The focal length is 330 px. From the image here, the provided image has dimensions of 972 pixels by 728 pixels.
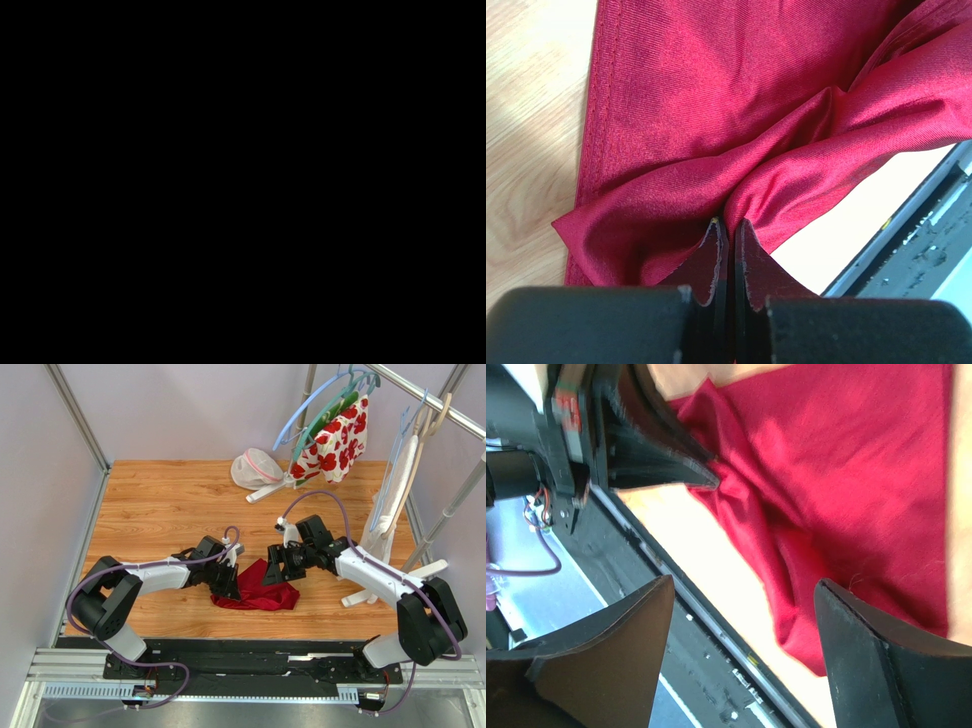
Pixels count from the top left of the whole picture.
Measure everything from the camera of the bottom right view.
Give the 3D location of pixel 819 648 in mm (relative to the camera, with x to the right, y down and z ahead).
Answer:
(56, 63, 200)

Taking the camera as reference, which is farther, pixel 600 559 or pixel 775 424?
pixel 600 559

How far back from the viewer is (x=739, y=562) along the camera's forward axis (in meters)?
0.277

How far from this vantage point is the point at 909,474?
6.87 inches

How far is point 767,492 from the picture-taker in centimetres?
23.0

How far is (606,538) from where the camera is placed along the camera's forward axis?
0.403 metres

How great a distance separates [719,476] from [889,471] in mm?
116

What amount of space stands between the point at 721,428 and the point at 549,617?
1.806 feet

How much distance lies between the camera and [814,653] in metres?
0.202

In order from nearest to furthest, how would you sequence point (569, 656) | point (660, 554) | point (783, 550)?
point (569, 656) → point (783, 550) → point (660, 554)

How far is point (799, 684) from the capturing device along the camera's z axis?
0.274 meters

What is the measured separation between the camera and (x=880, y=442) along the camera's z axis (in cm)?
17.9

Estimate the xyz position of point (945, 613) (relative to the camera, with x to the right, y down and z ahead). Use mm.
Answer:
(126, 39, 183)

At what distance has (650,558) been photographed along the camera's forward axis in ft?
1.234

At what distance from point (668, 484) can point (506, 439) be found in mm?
99

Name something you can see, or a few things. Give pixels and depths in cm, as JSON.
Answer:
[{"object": "napkin", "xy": [850, 478], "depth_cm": 19.6}]

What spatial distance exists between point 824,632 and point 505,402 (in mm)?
179

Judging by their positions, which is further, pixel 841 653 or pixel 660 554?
pixel 660 554
